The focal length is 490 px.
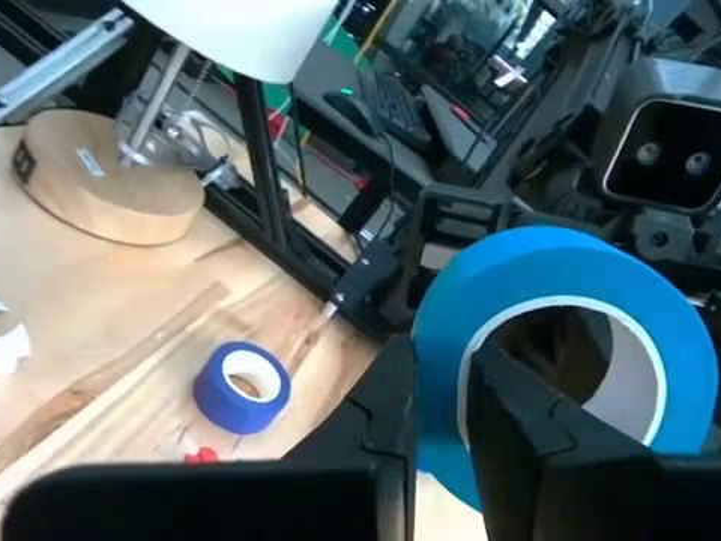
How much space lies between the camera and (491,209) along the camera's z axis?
197 mm

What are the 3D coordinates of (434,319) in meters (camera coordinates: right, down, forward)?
(0.015, 0.010, 0.099)

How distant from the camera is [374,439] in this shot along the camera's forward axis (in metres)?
0.062

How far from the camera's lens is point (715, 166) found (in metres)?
0.174

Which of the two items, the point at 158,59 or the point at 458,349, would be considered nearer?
the point at 458,349

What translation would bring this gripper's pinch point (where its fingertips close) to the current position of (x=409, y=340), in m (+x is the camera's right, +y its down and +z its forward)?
(-0.009, -0.004, -0.007)

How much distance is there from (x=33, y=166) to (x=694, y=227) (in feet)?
1.377

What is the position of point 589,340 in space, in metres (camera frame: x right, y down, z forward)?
(0.061, 0.019, 0.125)

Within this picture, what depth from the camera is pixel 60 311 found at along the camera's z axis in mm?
326

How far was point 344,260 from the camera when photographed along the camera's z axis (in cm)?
55.6

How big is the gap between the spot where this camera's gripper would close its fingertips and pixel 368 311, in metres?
0.402

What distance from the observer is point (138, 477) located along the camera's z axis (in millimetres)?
37

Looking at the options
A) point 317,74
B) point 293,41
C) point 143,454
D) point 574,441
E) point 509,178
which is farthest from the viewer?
point 317,74

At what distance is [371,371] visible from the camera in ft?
0.280

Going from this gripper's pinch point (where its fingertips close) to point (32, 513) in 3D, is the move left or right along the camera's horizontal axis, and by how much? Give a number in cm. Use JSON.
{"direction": "left", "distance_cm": 4.4}

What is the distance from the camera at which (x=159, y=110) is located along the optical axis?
40.3cm

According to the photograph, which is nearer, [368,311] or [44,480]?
[44,480]

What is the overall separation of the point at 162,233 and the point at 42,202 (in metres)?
0.085

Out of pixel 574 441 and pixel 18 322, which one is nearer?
pixel 574 441

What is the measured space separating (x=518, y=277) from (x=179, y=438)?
27.3 centimetres

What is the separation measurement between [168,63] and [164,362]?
22.6 centimetres

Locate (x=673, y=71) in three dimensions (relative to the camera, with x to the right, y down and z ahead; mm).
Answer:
(114, -73, 167)

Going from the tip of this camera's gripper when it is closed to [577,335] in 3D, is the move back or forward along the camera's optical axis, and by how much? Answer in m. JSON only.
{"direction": "forward", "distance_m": 0.024}

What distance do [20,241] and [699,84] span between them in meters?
0.402

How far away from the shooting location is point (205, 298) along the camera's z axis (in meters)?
0.414

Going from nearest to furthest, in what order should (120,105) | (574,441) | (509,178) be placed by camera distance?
(574,441) < (509,178) < (120,105)

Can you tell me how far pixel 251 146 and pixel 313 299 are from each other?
0.162m
